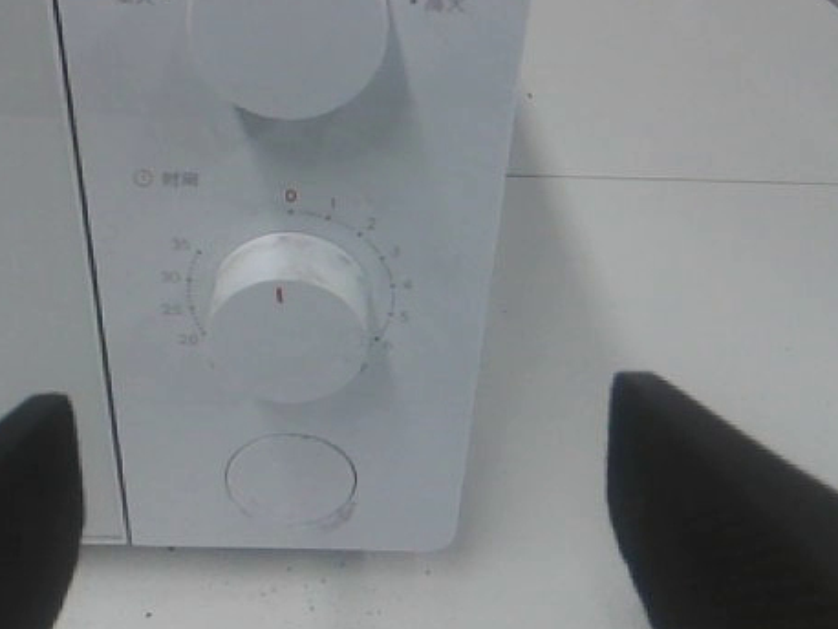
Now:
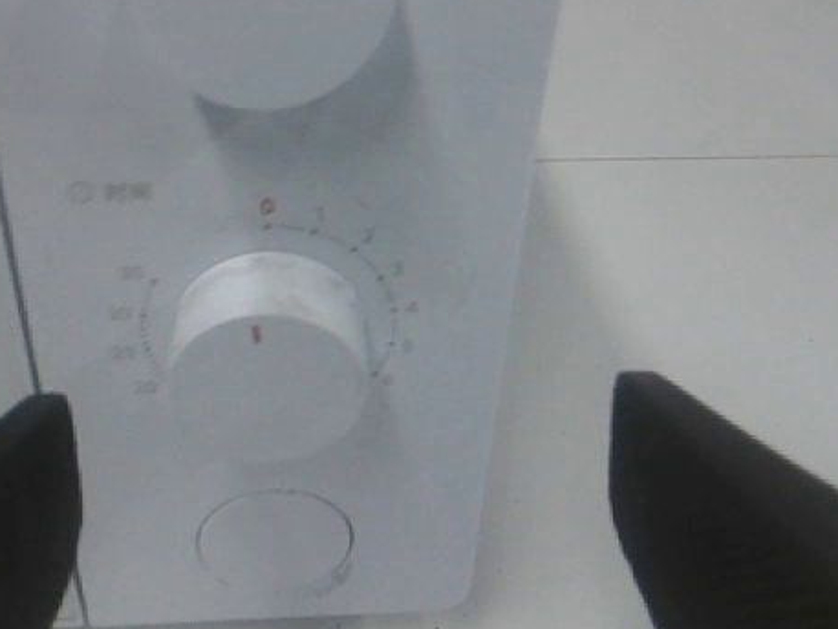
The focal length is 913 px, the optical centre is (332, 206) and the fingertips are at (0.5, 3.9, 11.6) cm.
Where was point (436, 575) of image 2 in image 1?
[426, 519]
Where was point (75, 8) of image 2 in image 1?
[144, 36]
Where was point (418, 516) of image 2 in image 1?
[411, 465]
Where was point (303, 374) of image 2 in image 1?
[316, 331]
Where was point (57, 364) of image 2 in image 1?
[119, 318]
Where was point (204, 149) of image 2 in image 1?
[241, 148]
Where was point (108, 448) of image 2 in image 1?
[157, 390]
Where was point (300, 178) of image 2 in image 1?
[318, 174]
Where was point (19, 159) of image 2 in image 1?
[96, 151]
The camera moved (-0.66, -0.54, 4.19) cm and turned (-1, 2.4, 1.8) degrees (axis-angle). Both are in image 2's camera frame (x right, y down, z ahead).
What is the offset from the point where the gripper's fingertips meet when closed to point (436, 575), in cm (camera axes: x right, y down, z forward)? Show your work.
Match in image 1: (426, 519)
Lens distortion: small
Corrected for the turn = (426, 519) rotated by (1, -2.4, -1.8) degrees = (397, 498)
Disparity in y = 498 - 575 = -77 px
Pixels from centre = 498 - 206 = 292 px
Depth = (focal length · move down - pixels from centre · move ahead) / disparity = (913 · (-0.54) - 292 · 4.19) / (-77) = (-493.02 - 1223.48) / (-77) = -1716.5 / (-77) = 22.3 cm
Right of the camera = (x - centre x) · depth / focal length = (436 - 332) · 22.3 / 913 = 2.5 cm
Down from the camera = (y - centre y) · depth / focal length = (575 - 206) · 22.3 / 913 = 9.0 cm
From the fingertips = (right, down, depth) - fingertips = (2.5, 9.0, 22.3) - (0.5, 3.9, 11.6) = (2.0, 5.1, 10.7) cm
Between the fingers? no
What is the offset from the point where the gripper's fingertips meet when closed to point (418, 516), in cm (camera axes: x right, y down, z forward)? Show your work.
Match in image 1: (411, 465)
Lens distortion: small
Corrected for the turn = (411, 465) rotated by (1, -2.4, -1.8) degrees = (380, 445)
Disparity in y = 445 - 516 = -71 px
Pixels from centre = 445 - 206 = 239 px
Depth = (focal length · move down - pixels from centre · move ahead) / disparity = (913 · (-0.54) - 239 · 4.19) / (-71) = (-493.02 - 1001.41) / (-71) = -1494.43 / (-71) = 21.0 cm
Right of the camera = (x - centre x) · depth / focal length = (418 - 332) · 21.0 / 913 = 2.0 cm
Down from the camera = (y - centre y) · depth / focal length = (516 - 206) · 21.0 / 913 = 7.1 cm
From the fingertips = (right, down, depth) - fingertips = (2.0, 7.1, 21.0) - (0.5, 3.9, 11.6) = (1.5, 3.2, 9.4) cm
Between the fingers? no
